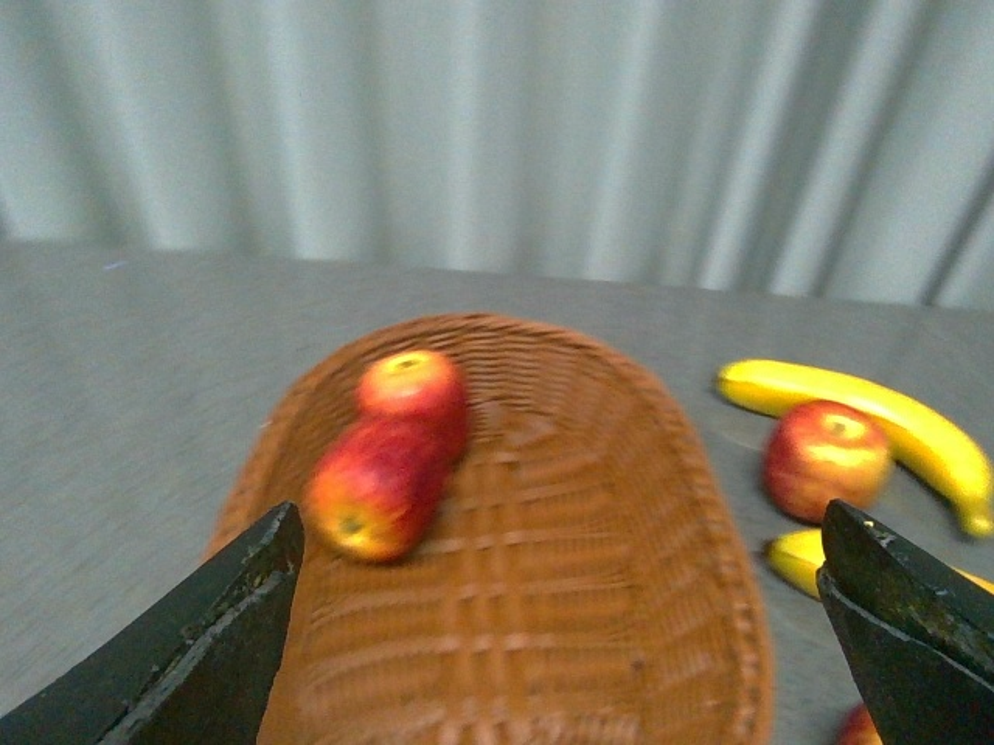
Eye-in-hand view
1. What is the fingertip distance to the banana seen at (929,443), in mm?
412
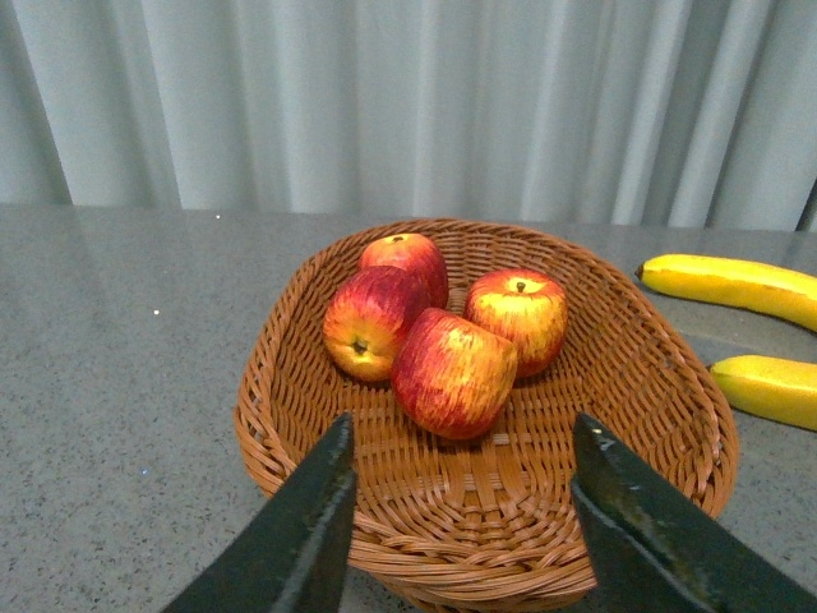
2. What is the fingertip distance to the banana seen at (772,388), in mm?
311
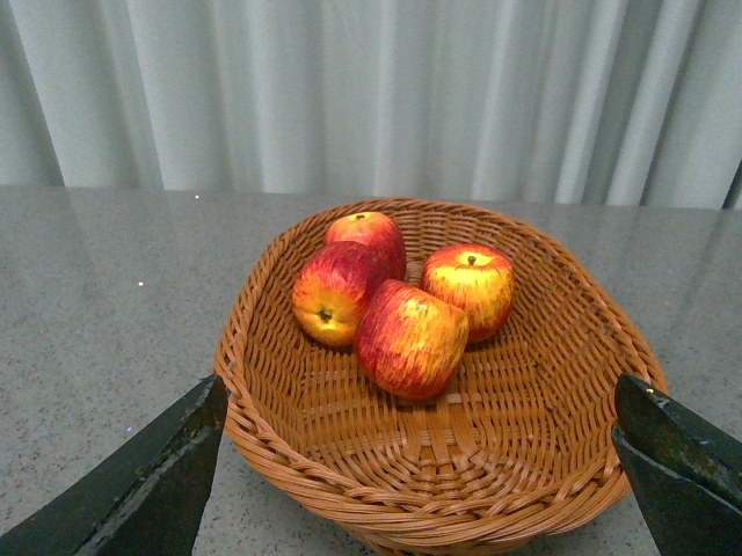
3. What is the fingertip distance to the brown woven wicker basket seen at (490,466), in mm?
174
